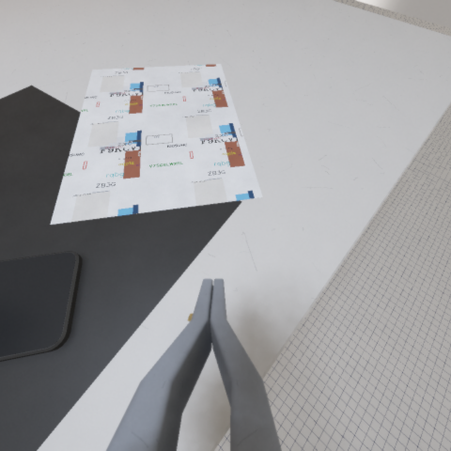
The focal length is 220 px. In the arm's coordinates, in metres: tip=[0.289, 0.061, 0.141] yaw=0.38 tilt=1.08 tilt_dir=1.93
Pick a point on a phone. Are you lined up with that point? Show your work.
Phone: at (5, 309)
Where the gripper would land if it went straight down: (219, 321)
Error right in the image ≈ -0.159 m
Error up in the image ≈ 0.007 m
Image right, in the arm's axes = (cos(yaw), sin(yaw)) = (cos(0.38), sin(0.38)) = (0.929, 0.371)
Image up, in the arm's axes = (-sin(yaw), cos(yaw)) = (-0.371, 0.929)
Move = error right · image right + error up · image up = -0.159 · (0.929, 0.371) + 0.007 · (-0.371, 0.929) = (-0.150, -0.052) m
New position = tip + move = (0.289, 0.061) + (-0.150, -0.052) = (0.139, 0.009) m
Distance to move = √((-0.150)² + (-0.052)²) = 0.159 m
Lined up (within 0.02 m)? 0.159 ≥ 0.02, so no
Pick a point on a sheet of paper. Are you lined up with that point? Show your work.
Sheet of paper: at (155, 145)
Where the gripper would land if it went straight down: (219, 321)
Error right in the image ≈ -0.085 m
Error up in the image ≈ 0.202 m
Image right, in the arm's axes = (cos(yaw), sin(yaw)) = (cos(0.38), sin(0.38)) = (0.929, 0.371)
Image up, in the arm's axes = (-sin(yaw), cos(yaw)) = (-0.371, 0.929)
Move = error right · image right + error up · image up = -0.085 · (0.929, 0.371) + 0.202 · (-0.371, 0.929) = (-0.154, 0.156) m
New position = tip + move = (0.289, 0.061) + (-0.154, 0.156) = (0.135, 0.217) m
Distance to move = √((-0.154)² + 0.156²) = 0.219 m
Lined up (within 0.02 m)? 0.219 ≥ 0.02, so no
